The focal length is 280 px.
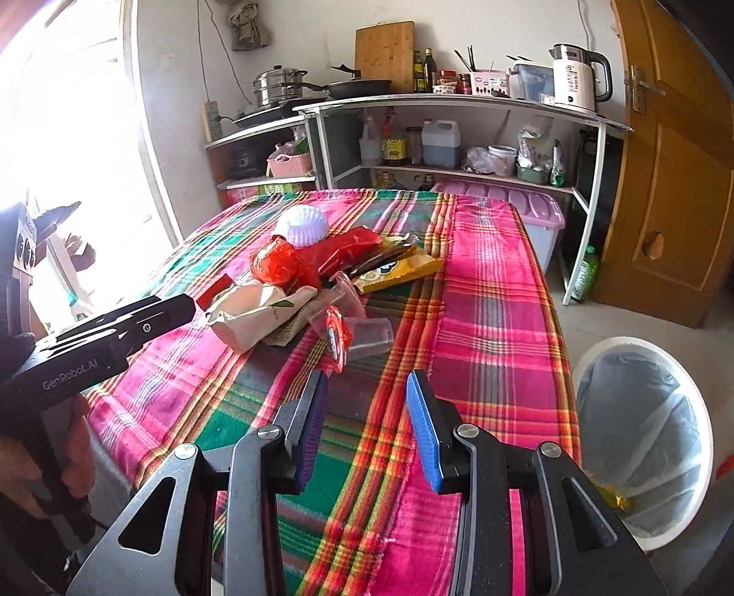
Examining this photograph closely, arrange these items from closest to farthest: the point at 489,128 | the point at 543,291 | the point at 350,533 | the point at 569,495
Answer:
the point at 569,495 < the point at 350,533 < the point at 543,291 < the point at 489,128

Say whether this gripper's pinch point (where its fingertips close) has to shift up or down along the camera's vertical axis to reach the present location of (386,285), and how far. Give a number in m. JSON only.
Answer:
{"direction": "up", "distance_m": 0.058}

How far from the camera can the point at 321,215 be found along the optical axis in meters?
0.35

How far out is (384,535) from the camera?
110 mm

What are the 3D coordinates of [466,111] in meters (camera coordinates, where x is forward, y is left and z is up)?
(0.985, -0.455, 0.888)

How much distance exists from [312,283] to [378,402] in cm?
12.6

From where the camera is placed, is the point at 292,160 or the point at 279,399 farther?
the point at 292,160

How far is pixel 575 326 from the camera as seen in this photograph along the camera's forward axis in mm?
836

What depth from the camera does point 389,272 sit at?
0.877 feet

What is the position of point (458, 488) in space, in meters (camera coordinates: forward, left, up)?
(0.064, -0.026, -0.050)

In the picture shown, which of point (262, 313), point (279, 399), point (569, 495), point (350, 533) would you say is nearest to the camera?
point (569, 495)

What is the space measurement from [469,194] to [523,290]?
0.91 m

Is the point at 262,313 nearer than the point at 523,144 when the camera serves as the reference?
Yes

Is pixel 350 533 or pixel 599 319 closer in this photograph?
pixel 350 533

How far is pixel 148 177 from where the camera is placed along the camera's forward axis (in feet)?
3.18

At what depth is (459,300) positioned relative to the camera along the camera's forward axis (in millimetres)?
246

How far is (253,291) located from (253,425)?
13.3 centimetres

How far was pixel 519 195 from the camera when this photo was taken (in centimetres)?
97.6

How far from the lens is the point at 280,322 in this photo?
226mm

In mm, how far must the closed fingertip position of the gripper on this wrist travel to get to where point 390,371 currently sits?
72

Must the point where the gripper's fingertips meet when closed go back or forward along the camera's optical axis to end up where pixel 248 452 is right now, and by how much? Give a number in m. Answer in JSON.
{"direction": "back", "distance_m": 0.064}

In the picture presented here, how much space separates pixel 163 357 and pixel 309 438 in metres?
0.24

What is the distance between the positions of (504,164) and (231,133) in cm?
135.3

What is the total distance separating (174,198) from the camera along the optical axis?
3.636 feet

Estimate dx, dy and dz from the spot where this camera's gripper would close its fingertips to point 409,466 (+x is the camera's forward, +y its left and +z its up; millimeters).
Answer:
(11, -24, -53)

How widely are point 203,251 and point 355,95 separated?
91.8 centimetres

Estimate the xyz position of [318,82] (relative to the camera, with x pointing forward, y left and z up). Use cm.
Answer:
(113.4, 25.1, 121.0)
